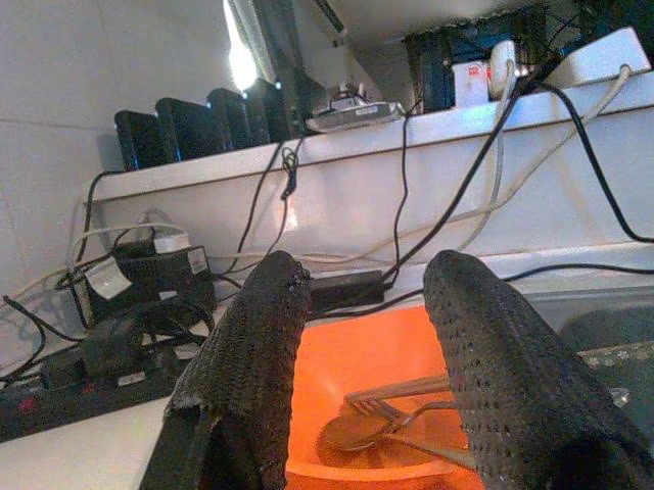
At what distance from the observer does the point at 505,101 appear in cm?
48.6

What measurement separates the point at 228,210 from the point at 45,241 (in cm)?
27.3

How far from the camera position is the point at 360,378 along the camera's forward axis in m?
0.309

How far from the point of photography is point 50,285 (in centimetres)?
60.7

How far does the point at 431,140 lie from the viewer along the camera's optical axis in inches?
20.87

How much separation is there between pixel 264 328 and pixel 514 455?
0.142 feet

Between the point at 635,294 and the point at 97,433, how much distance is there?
0.564 metres

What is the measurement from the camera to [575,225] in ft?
1.723

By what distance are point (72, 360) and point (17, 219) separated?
0.965 ft

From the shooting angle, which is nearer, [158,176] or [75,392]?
[75,392]

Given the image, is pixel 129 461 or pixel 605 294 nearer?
pixel 129 461

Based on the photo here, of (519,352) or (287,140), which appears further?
(287,140)

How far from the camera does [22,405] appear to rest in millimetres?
384

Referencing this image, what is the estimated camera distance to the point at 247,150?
1.944 ft

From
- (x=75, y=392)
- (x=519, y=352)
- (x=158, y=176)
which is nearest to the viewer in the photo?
(x=519, y=352)

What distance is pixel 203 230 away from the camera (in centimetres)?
66.8

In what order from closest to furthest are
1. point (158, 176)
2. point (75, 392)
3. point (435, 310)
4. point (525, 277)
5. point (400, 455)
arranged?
point (435, 310) → point (400, 455) → point (75, 392) → point (525, 277) → point (158, 176)

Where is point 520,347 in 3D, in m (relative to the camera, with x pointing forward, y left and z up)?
(0.064, -0.030, -0.016)

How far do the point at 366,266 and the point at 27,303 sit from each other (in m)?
0.479

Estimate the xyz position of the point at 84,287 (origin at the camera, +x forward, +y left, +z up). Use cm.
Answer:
(60.6, 36.2, -5.8)

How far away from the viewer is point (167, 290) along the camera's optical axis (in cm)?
56.8

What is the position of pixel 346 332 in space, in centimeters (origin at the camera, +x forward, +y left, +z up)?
(32.9, -1.3, -6.7)

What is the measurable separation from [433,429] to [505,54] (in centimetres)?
44.6
